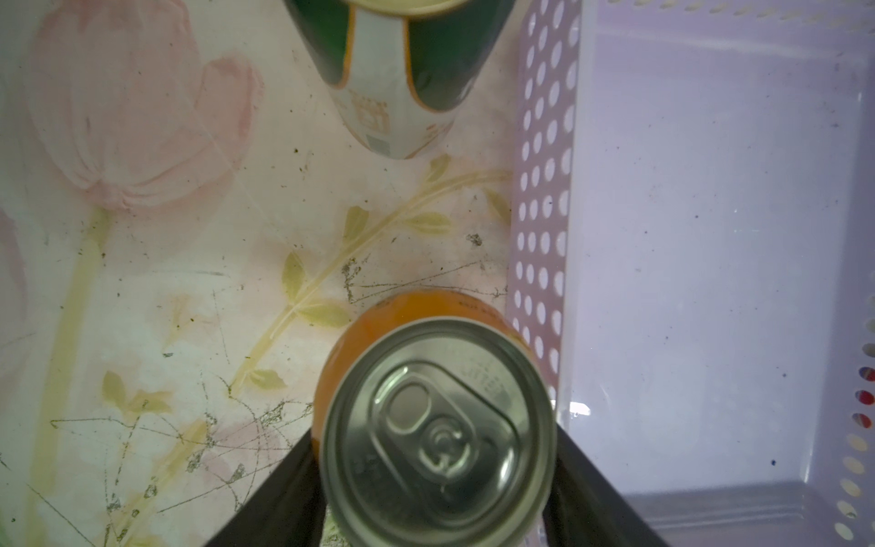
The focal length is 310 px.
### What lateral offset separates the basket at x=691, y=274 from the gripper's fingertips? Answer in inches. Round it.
Around 7 in right.

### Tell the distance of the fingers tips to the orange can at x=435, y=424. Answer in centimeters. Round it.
3 cm, roughly.

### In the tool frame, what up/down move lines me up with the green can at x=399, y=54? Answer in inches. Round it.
Go 4 in up.

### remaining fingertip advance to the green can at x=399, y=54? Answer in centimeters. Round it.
2 cm along the approach axis.

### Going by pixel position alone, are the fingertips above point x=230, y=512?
Yes.

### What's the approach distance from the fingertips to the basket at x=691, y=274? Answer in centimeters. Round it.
Still 11 cm.

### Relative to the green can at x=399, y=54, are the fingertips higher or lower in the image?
The fingertips are lower in the image.

